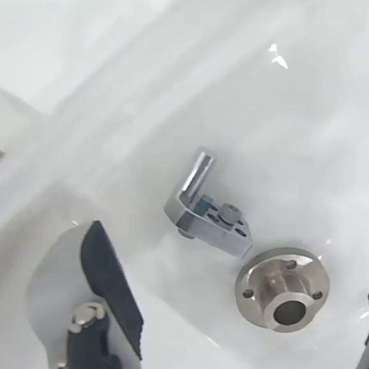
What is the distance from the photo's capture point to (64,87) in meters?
0.138

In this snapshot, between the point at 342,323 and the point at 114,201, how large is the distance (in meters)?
0.164

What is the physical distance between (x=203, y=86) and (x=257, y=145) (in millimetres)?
35

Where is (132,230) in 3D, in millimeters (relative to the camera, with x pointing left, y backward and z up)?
(26, -158, -23)

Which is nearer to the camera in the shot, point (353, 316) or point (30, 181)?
point (30, 181)

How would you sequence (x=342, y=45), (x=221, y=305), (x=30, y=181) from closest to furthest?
1. (x=342, y=45)
2. (x=30, y=181)
3. (x=221, y=305)

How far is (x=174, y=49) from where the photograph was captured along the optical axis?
0.133 m

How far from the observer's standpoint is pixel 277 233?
0.520 ft

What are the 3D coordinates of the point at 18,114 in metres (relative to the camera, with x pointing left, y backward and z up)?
(0.069, -0.143, 0.029)

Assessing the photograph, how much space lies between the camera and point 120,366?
7.9cm

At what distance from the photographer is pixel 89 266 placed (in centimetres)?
10.3

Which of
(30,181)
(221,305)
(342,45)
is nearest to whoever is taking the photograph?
(342,45)

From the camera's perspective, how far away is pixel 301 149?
5.67 inches

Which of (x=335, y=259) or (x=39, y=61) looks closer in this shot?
(x=39, y=61)

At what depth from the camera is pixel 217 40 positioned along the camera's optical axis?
13.1 cm

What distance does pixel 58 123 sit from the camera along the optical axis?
0.469 feet

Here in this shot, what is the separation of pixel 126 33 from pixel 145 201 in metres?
0.070

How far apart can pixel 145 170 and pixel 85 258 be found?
0.056 meters

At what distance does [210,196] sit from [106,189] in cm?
5.0

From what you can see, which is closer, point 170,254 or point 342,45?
point 342,45

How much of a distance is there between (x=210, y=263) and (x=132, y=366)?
3.42 inches

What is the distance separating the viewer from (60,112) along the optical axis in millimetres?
142

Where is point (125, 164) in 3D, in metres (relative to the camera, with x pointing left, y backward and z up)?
(0.027, -0.148, 0.009)
